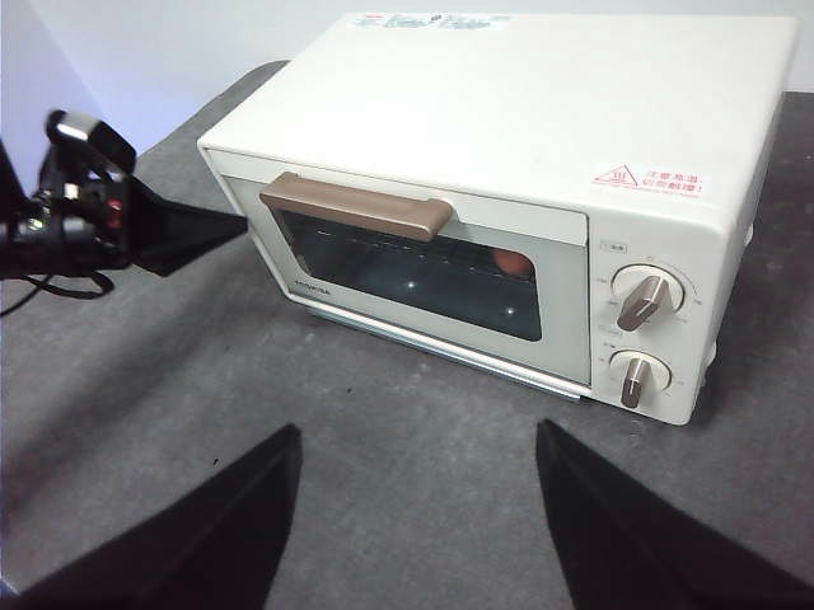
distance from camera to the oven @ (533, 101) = 359 mm
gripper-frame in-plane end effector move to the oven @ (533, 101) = 72 mm to the right; 60 mm up
